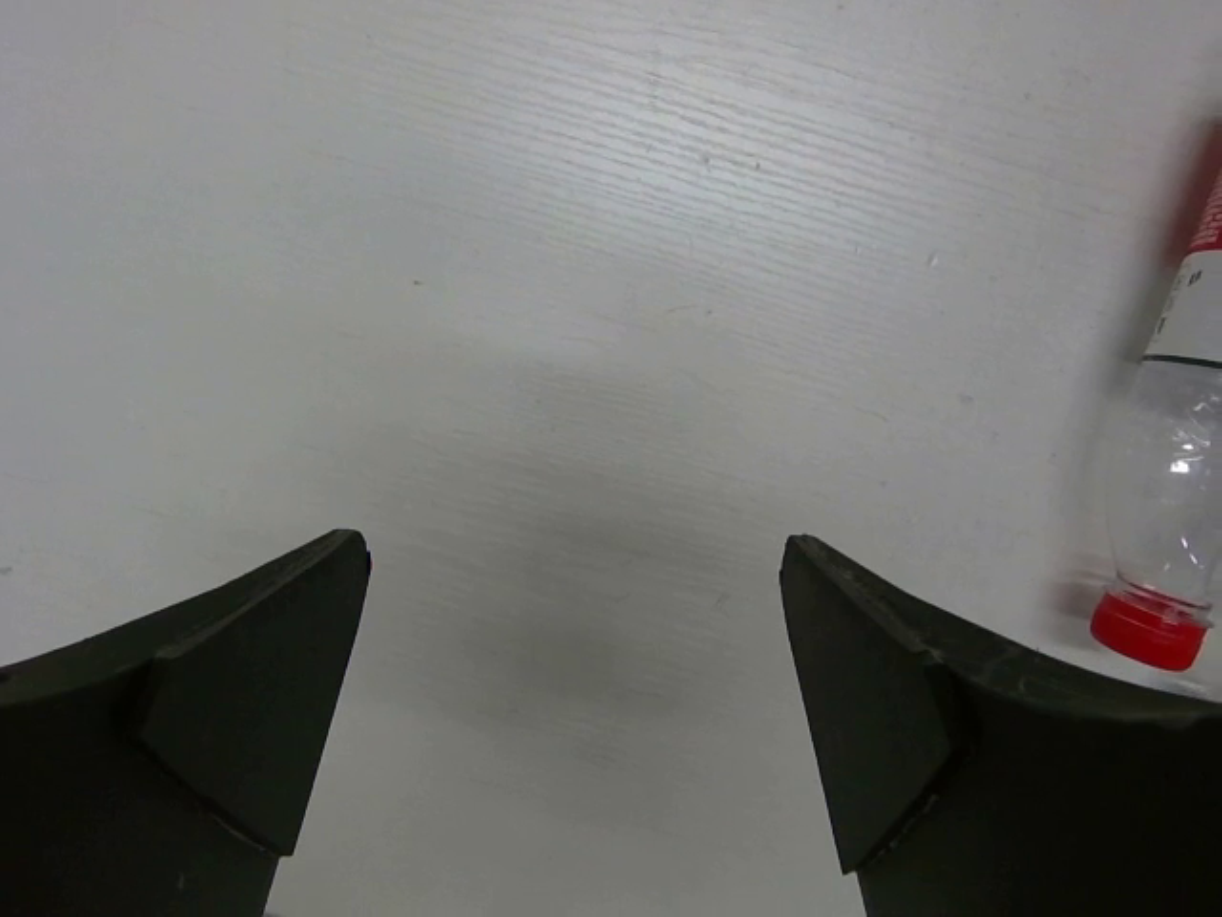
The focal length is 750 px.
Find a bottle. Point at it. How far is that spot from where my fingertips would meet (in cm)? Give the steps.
Where the fingertips would meet: pixel (569, 550), depth ~ 14.9 cm
Bottle: pixel (1165, 463), depth ~ 26.1 cm
Forward = object depth - fingertip depth = 26.1 - 14.9 = 11.2 cm
Right of the fingertips ~ 20.6 cm
Down from the fingertips ~ -1.8 cm
Distance = sqrt(forward**2 + right**2 + down**2) = sqrt(11.2**2 + 20.6**2 + (-1.8)**2) = 23.5 cm
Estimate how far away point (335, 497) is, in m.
0.301
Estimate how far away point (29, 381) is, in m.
0.297
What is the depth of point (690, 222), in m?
0.273
